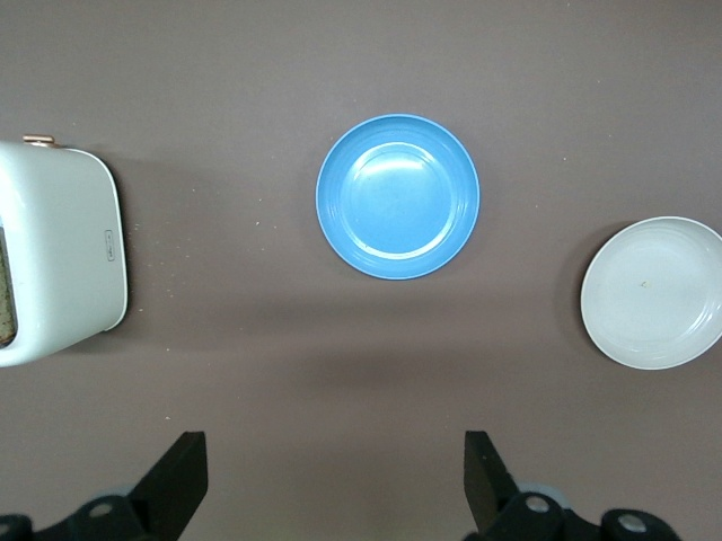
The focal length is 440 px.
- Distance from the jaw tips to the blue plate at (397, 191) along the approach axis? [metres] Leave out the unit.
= 0.394
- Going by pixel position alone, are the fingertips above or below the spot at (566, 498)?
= above
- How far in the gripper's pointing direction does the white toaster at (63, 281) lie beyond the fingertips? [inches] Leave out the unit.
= 11.2
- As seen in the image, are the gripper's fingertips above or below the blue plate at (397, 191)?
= below
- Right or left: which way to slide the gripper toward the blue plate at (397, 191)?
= right
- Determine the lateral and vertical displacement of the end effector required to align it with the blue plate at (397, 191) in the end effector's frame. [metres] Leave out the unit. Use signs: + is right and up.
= (0.051, 0.133)
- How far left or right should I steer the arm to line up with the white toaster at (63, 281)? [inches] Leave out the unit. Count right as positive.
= -11.8
